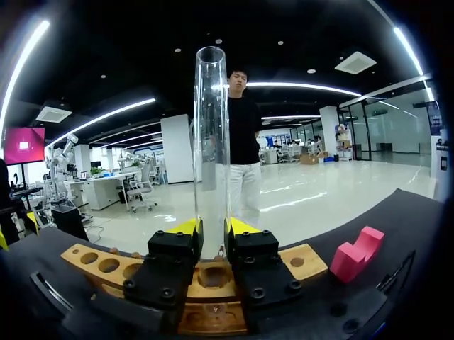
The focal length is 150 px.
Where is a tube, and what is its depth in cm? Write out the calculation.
Pixel: (211, 141)
Edge pixels: (193, 153), (229, 153)
Size in pixels = 229 - 193 = 36 px
True size ≈ 2.1 cm
Distance from the camera = focal length · true size / size in pixels = 150 · 2.1 / 36 = 8.8 cm
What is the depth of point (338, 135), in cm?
432.5
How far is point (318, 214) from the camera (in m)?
1.570
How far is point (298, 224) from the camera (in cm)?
152.1
